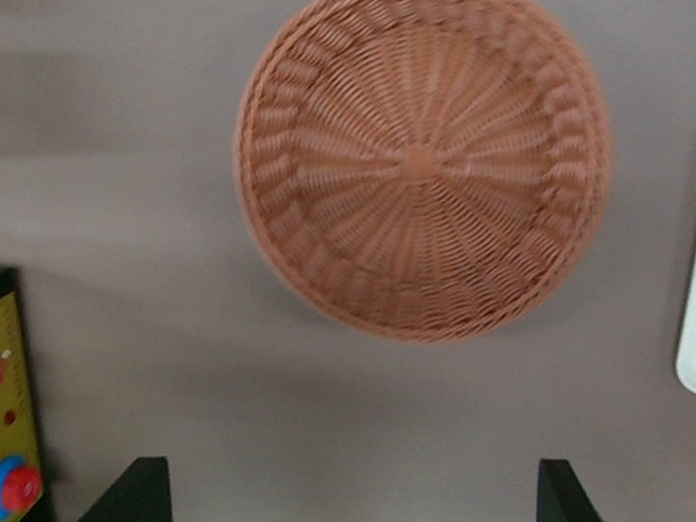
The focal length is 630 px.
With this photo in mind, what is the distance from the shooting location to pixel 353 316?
0.54 m

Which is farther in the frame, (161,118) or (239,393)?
(239,393)

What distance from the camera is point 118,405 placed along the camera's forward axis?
65.8cm

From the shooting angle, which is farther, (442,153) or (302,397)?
(302,397)

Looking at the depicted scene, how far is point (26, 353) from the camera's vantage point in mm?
653

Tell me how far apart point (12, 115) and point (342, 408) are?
40.2 cm

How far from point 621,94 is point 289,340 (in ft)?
1.21

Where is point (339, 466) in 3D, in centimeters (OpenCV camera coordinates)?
(-0.8, 21.1, 64.3)

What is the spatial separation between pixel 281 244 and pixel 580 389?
0.31 m

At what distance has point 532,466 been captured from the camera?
2.006 ft

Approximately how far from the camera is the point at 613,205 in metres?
0.52

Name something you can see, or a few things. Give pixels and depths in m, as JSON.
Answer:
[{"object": "red button", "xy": [21, 487], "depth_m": 0.634}]

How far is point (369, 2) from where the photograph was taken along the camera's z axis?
462 mm

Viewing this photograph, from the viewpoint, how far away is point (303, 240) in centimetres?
54.8

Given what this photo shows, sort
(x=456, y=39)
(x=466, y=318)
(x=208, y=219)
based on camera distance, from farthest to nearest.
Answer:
(x=208, y=219) > (x=466, y=318) > (x=456, y=39)

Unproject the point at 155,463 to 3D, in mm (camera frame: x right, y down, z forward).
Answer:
(-44, 46, 146)

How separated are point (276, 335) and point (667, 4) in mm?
443

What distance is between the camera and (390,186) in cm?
53.5
